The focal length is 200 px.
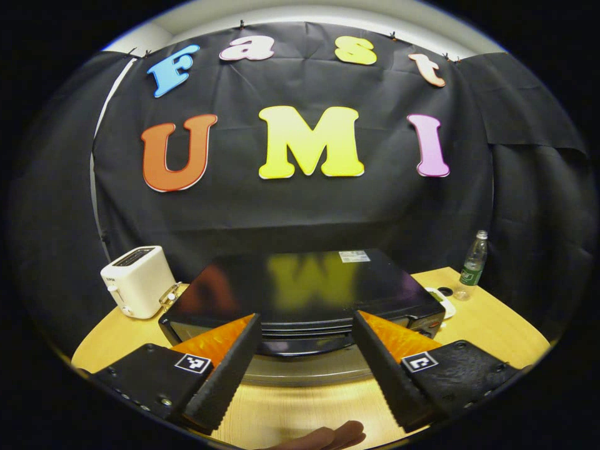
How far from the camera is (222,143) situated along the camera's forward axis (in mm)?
555

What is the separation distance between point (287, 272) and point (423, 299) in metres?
0.183

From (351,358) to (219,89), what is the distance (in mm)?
860

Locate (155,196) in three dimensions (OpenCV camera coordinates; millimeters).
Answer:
(-506, -116, 557)

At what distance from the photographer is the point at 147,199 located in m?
0.553

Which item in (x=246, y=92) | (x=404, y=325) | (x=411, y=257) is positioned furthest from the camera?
(x=411, y=257)

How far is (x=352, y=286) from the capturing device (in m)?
0.226

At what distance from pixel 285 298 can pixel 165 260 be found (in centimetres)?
47.2

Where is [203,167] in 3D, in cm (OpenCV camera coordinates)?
(-31.1, -20.9, 56.5)

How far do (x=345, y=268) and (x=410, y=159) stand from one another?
56.4 centimetres

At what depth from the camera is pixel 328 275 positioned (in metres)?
0.262

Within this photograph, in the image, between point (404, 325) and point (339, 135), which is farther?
point (339, 135)

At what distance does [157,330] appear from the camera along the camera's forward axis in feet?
0.996

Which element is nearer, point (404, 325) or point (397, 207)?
point (404, 325)

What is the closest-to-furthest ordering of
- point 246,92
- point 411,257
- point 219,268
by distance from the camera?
point 219,268
point 246,92
point 411,257

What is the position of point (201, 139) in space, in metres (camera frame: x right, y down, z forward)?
(-0.326, -0.319, 0.544)

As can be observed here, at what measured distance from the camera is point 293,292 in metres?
0.220

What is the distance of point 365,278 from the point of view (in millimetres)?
243

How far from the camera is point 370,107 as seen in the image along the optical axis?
0.569 meters

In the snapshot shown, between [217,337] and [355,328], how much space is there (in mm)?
97

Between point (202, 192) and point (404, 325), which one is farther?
point (202, 192)

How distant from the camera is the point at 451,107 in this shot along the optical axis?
0.521 m

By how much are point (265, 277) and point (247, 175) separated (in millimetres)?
426
